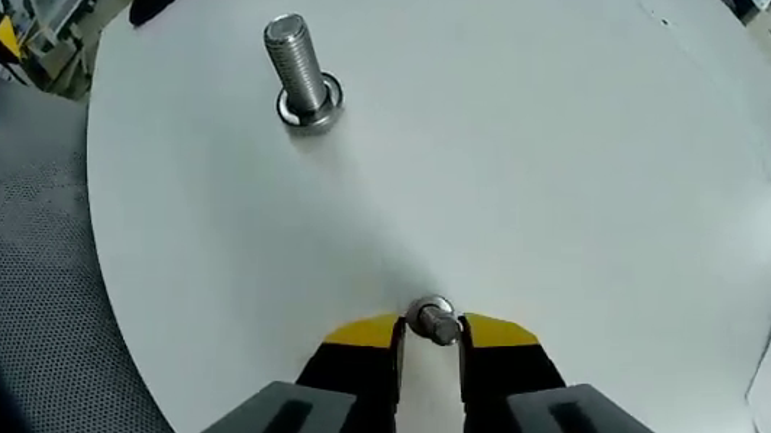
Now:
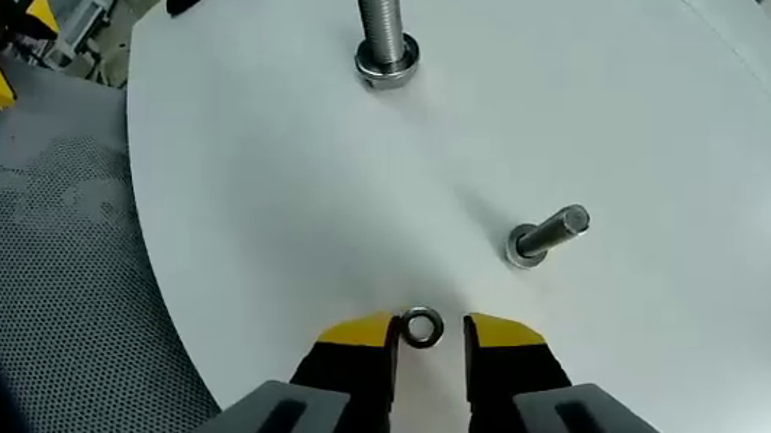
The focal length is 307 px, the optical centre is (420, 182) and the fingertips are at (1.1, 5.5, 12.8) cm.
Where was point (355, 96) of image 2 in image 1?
[282, 138]
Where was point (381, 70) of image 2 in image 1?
[302, 118]
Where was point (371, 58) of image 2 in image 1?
[291, 107]
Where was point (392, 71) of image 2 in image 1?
[313, 120]
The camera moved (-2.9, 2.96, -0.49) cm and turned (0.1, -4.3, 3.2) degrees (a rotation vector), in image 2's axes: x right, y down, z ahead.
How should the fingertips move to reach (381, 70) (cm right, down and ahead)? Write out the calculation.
Same point in image 1: (302, 118)
Lens distortion: too large to triangulate
Depth by eye ≈ 15.2 cm
Right of the camera ≈ -2.0 cm
Down from the camera ≈ -5.9 cm
Offset = (right, down, depth) - fingertips = (-2.0, -5.9, 15.2) - (1.1, 5.5, 12.8) = (-3.1, -11.4, 2.4) cm
If I closed now, would that point be between the fingertips? no
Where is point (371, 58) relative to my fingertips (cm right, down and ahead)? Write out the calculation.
Same point in image 1: (291, 107)
Lens distortion: too large to triangulate
Depth by eye ≈ 15.2 cm
Right of the camera ≈ -2.6 cm
Down from the camera ≈ -6.6 cm
Offset = (right, down, depth) - fingertips = (-2.6, -6.6, 15.2) - (1.1, 5.5, 12.8) = (-3.7, -12.1, 2.4) cm
If I closed now, would that point be between the fingertips? no
